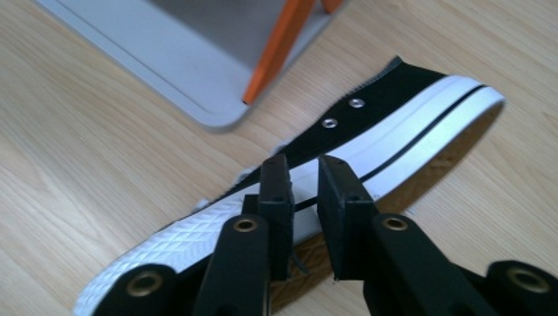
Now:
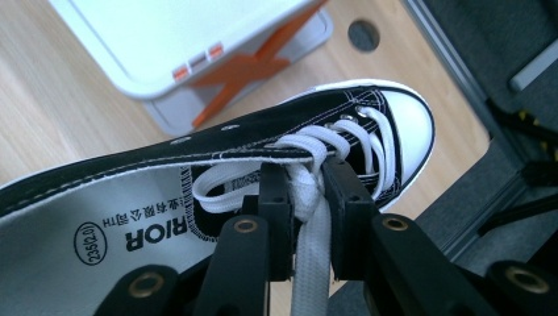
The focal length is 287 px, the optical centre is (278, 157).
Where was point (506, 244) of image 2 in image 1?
out of view
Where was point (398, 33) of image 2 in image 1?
out of view
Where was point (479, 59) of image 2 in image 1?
hidden
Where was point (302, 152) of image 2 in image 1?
out of view
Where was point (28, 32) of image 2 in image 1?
out of view
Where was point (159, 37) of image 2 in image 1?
out of view
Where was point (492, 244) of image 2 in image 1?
out of view
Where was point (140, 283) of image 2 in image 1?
on the gripper
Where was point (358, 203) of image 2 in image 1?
on the gripper
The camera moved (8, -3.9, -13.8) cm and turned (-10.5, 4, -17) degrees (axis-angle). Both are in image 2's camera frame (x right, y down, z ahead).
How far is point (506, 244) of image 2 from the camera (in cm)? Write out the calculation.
Match in image 1: out of view, so can't triangulate
Depth ≈ 123.8 cm
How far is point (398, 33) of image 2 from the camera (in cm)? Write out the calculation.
Match in image 1: out of view, so can't triangulate
Depth ≈ 40.7 cm
